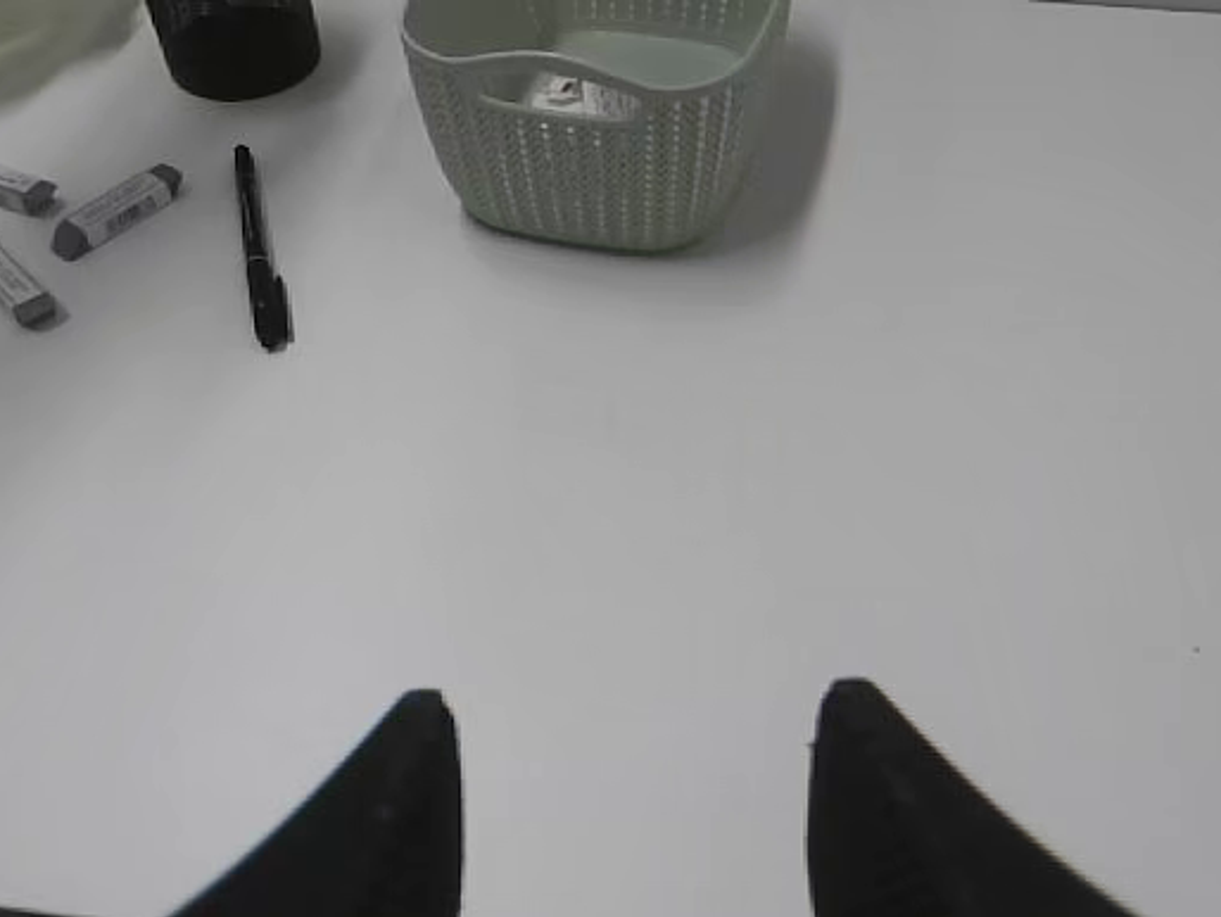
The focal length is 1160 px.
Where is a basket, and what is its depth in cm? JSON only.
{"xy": [587, 119], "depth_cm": 45.5}
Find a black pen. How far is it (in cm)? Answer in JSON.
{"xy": [264, 286], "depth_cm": 49.0}
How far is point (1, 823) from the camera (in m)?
0.353
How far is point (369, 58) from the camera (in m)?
0.611
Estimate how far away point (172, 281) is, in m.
0.503
